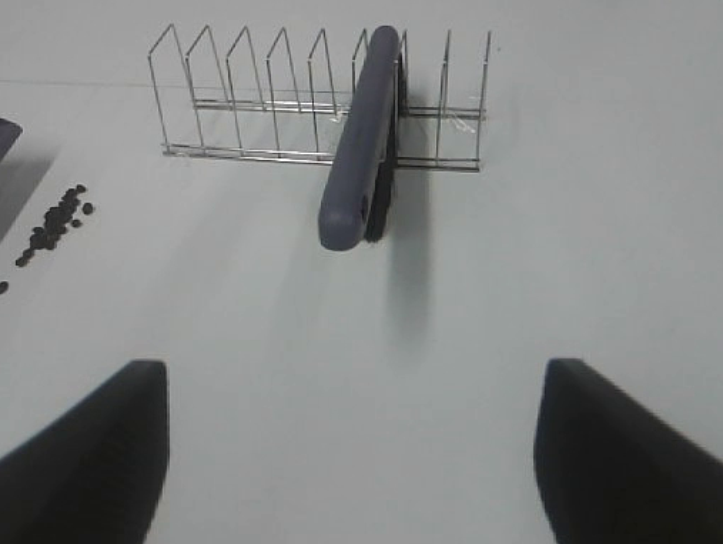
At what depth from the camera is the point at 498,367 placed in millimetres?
496

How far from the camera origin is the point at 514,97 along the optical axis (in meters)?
0.712

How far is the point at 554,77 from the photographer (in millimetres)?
731

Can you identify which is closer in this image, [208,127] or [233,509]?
[233,509]

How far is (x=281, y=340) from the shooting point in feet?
1.705

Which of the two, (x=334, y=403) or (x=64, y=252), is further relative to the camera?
(x=64, y=252)

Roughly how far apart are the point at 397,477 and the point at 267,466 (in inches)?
3.19

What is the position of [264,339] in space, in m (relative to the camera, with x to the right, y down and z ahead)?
(-0.070, 0.048, 0.521)

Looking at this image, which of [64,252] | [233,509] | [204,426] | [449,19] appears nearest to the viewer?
[233,509]

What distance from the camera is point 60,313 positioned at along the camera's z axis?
1.793ft

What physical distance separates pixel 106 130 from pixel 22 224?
0.139 metres

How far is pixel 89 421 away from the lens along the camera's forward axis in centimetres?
9.4

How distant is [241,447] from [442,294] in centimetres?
18.4

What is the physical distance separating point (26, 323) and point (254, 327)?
0.174 m

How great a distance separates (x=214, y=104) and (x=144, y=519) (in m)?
0.661

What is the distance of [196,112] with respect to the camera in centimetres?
71.9

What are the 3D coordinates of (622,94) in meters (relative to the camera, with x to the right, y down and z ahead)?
(0.258, -0.175, 0.703)

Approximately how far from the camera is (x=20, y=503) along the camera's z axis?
0.250 feet

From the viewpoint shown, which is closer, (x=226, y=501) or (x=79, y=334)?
(x=226, y=501)

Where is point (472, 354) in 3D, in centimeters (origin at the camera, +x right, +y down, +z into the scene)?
(7.7, 5.7, 50.4)

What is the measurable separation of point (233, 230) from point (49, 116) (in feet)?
0.912

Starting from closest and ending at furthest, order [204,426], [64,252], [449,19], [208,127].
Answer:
[204,426]
[64,252]
[208,127]
[449,19]

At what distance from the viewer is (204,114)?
717 millimetres
